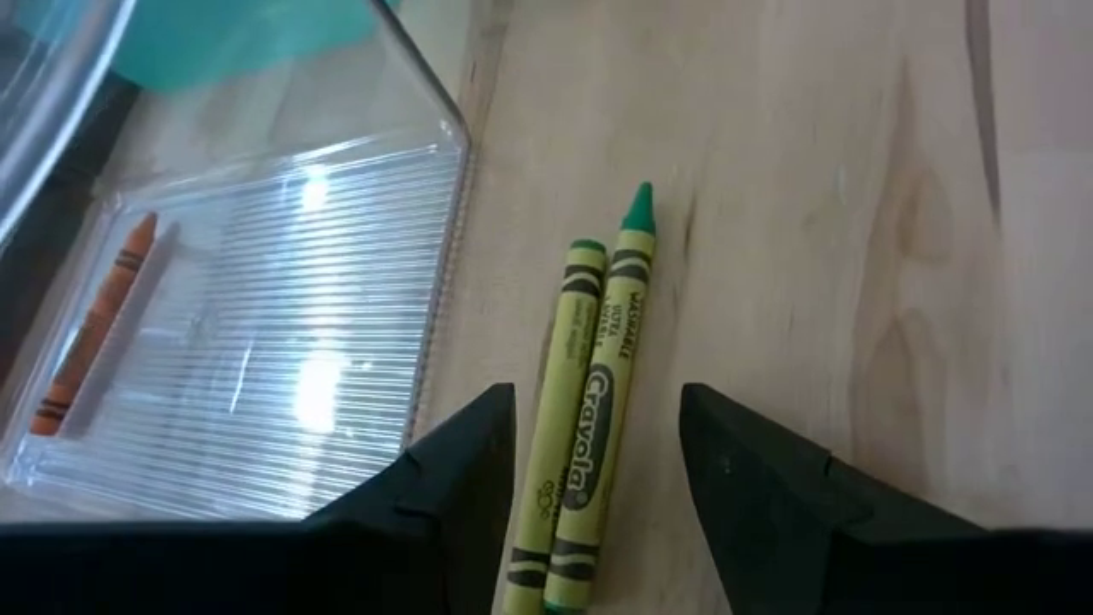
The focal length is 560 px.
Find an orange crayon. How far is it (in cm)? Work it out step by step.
Location: (115, 287)
Edge pixels: (40, 435), (152, 214)
Apparent size = √((152 - 40)² + (435 - 214)²) = 248 px
True size ≈ 9.4 cm
Depth = focal length · true size / apparent size = 560 · 9.4 / 248 = 21.2 cm
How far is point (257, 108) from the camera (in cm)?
22.6
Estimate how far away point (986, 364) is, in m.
0.092
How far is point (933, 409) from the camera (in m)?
0.093
